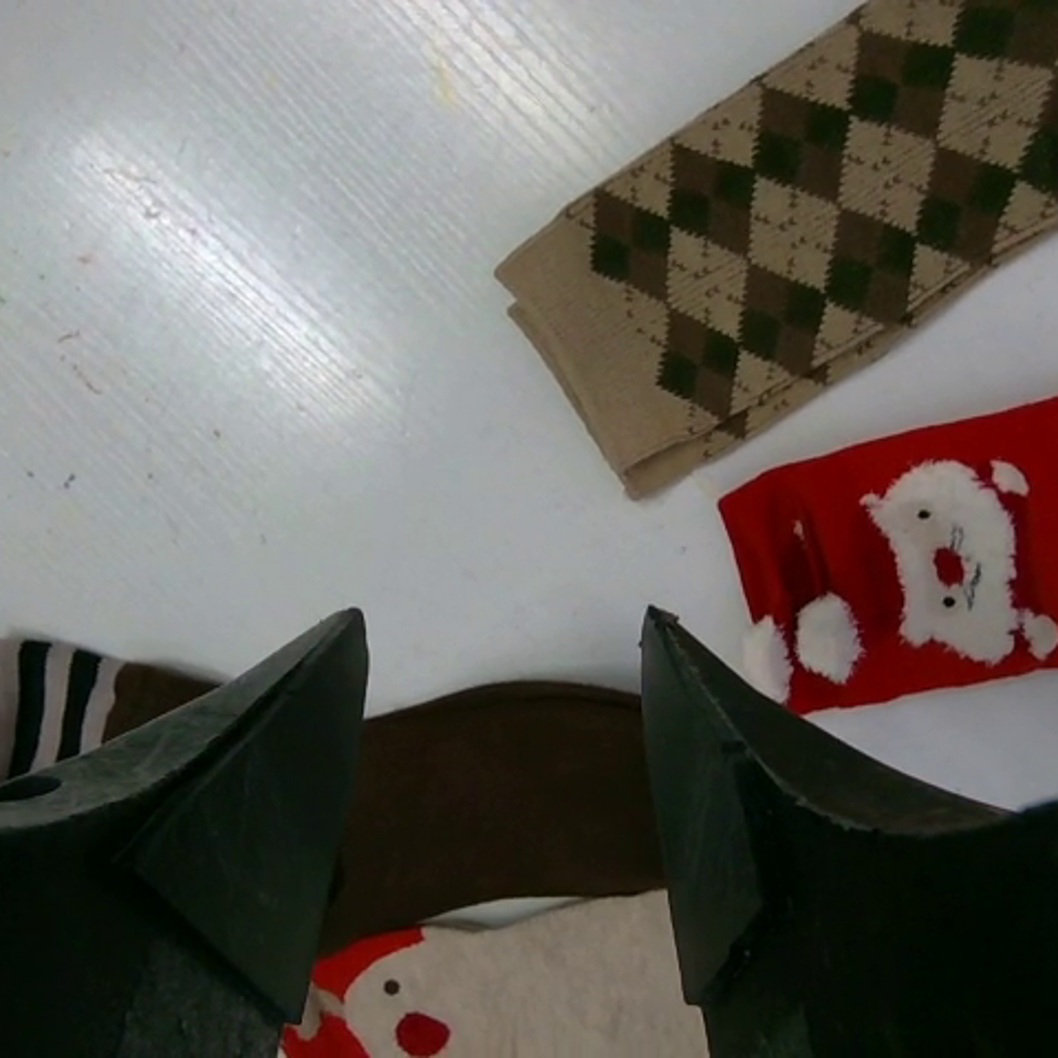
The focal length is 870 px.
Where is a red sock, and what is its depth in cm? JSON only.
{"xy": [1030, 538], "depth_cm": 25.4}
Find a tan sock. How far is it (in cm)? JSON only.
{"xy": [761, 254], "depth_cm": 24.7}
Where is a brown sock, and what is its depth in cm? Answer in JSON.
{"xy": [501, 792], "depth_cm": 30.5}
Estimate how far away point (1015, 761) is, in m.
0.277
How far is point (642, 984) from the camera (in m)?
0.307
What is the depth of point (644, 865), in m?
0.301
